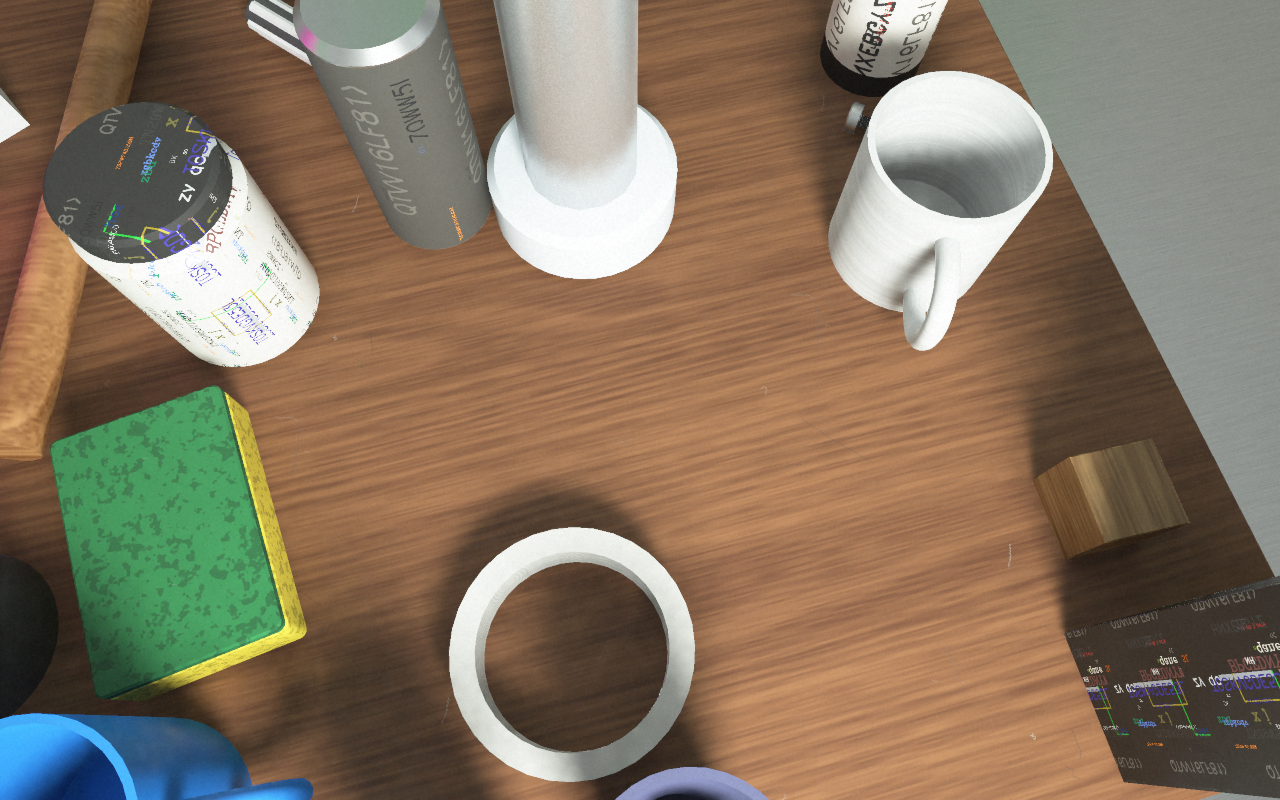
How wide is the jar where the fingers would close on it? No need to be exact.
66 millimetres
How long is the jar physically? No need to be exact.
119 millimetres
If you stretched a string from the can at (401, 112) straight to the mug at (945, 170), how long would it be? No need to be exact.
257 millimetres
